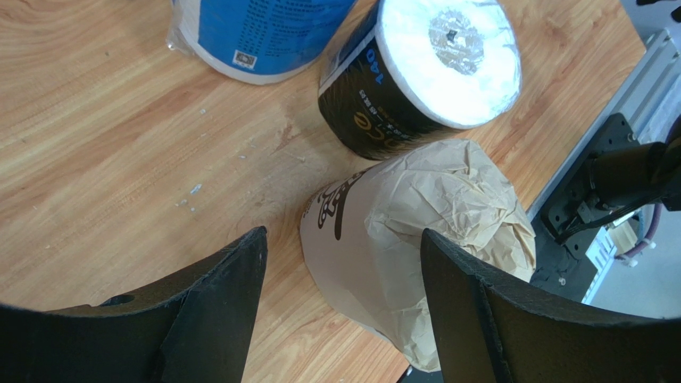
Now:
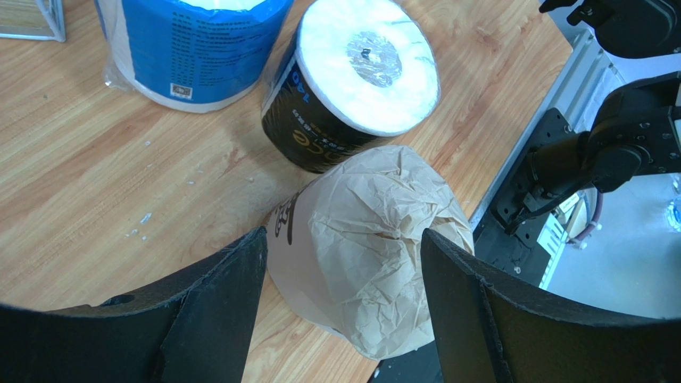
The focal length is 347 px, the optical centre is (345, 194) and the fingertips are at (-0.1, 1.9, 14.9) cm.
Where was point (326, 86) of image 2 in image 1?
[405, 68]
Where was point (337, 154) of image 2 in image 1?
[398, 142]
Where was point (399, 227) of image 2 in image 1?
[467, 235]
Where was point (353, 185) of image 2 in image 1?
[418, 184]
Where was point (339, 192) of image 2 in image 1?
[402, 190]
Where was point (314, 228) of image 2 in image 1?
[371, 228]
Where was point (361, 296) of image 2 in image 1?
[421, 306]
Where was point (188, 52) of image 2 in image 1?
[263, 18]
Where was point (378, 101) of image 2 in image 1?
[457, 89]
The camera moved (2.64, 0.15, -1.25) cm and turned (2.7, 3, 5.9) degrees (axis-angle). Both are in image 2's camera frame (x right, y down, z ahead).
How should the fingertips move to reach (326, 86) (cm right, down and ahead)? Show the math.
In image 1: (405, 68)
Lens distortion: small
With the camera's turn undone = (405, 68) rotated by (-2.7, -3, -5.9) degrees = (374, 83)
Disparity in x = 374 - 326 = 48 px
Pixels from centre = 374 - 345 = 29 px
Depth = (focal length · move right - pixels from centre · move ahead) / disparity = (347 · 2.64 - 29 · (-1.25)) / 48 = (916.08 - (-36.25)) / 48 = 952.33 / 48 = 19.8 cm
Right of the camera = (x - centre x) · depth / focal length = (326 - 345) · 19.8 / 347 = -1.1 cm
Down from the camera = (y - centre y) · depth / focal length = (86 - 194) · 19.8 / 347 = -6.2 cm
From the fingertips = (right, down, depth) - fingertips = (-1.1, -6.2, 19.8) - (-0.1, 1.9, 14.9) = (-1.0, -8.1, 4.9) cm
Between the fingers? no
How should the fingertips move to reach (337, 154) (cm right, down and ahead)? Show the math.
In image 1: (398, 142)
Lens distortion: small
With the camera's turn undone = (398, 142) rotated by (-2.7, -3, -5.9) degrees = (375, 155)
Disparity in x = 375 - 337 = 38 px
Pixels from centre = 375 - 345 = 30 px
Depth = (focal length · move right - pixels from centre · move ahead) / disparity = (347 · 2.64 - 30 · (-1.25)) / 38 = (916.08 - (-37.5)) / 38 = 953.58 / 38 = 25.1 cm
Right of the camera = (x - centre x) · depth / focal length = (337 - 345) · 25.1 / 347 = -0.6 cm
Down from the camera = (y - centre y) · depth / focal length = (154 - 194) · 25.1 / 347 = -2.9 cm
From the fingertips = (right, down, depth) - fingertips = (-0.6, -2.9, 25.1) - (-0.1, 1.9, 14.9) = (-0.5, -4.8, 10.2) cm
Between the fingers? no
